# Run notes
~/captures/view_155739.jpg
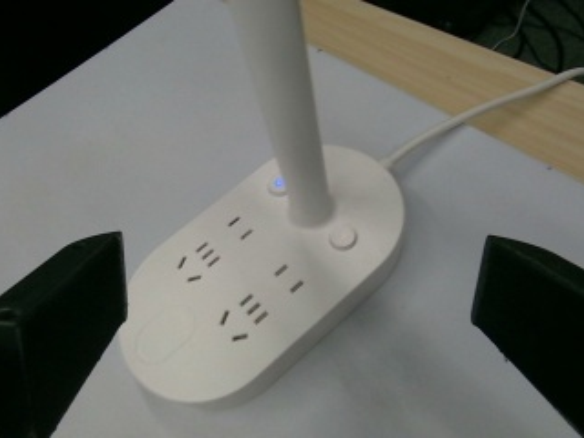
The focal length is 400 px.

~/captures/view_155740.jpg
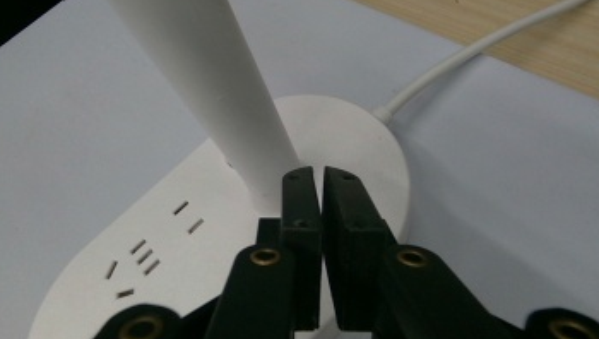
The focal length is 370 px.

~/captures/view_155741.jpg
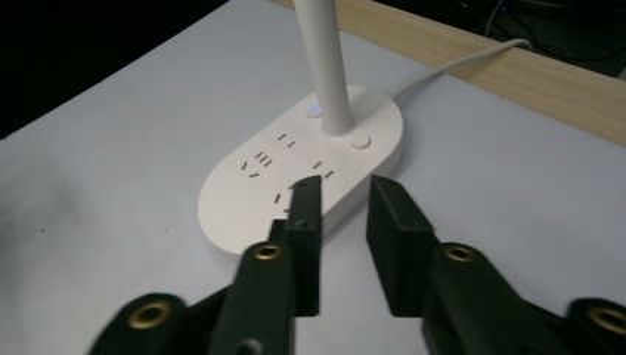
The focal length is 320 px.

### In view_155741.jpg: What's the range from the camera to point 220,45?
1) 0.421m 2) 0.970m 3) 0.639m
1)

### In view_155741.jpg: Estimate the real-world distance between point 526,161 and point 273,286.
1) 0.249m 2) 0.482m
1)

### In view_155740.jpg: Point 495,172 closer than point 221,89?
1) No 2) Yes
1)

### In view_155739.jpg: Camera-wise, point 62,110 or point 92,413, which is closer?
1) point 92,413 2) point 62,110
1)

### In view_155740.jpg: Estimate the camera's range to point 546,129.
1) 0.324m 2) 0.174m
2)

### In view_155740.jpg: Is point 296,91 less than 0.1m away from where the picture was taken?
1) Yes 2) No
2)

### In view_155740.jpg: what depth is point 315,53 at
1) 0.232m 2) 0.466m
1)

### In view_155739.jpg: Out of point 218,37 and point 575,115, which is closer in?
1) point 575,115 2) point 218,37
1)

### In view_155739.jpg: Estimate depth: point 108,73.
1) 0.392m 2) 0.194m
1)

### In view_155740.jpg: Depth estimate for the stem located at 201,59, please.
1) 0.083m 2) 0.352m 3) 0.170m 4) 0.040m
1)

